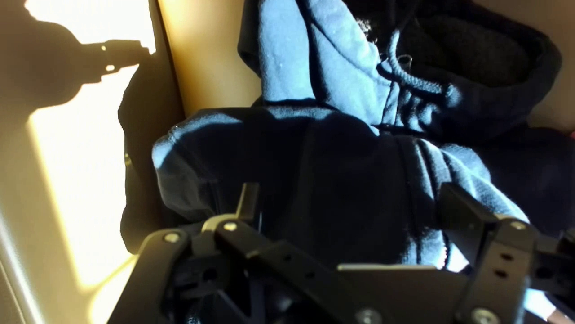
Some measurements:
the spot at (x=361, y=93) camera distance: 267 mm
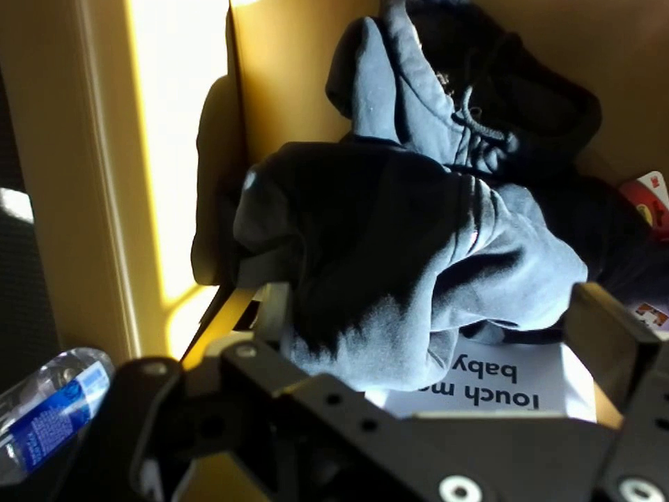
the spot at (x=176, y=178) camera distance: 587 mm
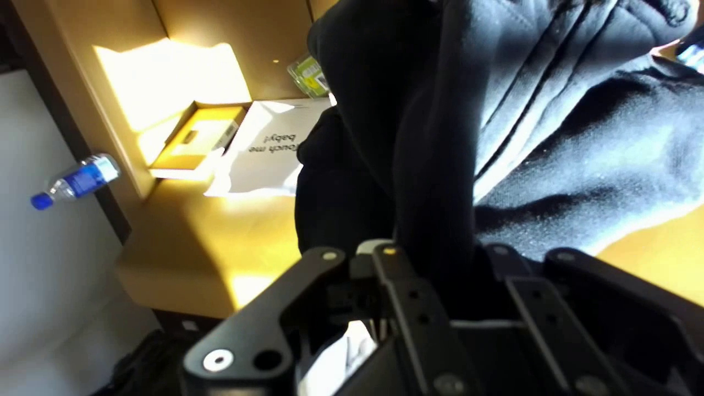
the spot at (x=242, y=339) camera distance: 90 mm
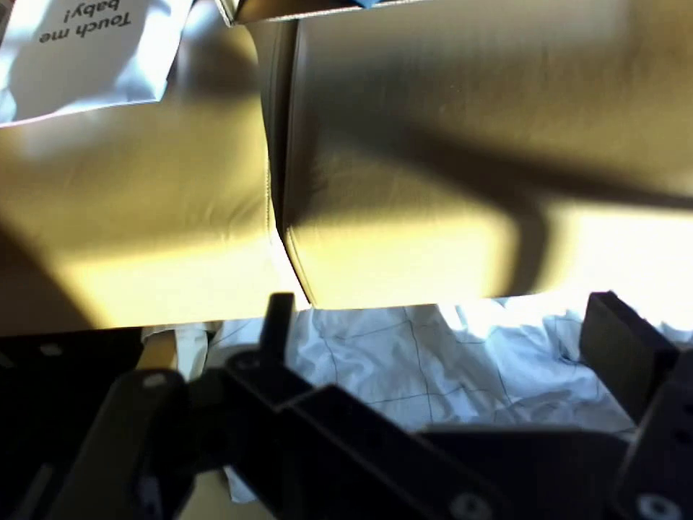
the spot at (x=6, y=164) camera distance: 674 mm
